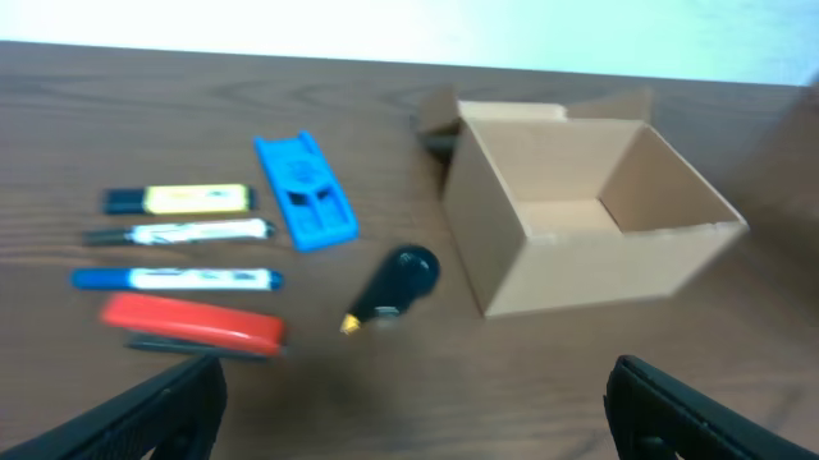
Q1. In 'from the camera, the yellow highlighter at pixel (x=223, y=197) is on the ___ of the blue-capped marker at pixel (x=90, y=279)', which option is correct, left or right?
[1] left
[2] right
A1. 2

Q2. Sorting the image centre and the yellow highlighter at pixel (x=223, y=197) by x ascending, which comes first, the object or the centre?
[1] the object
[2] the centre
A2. 1

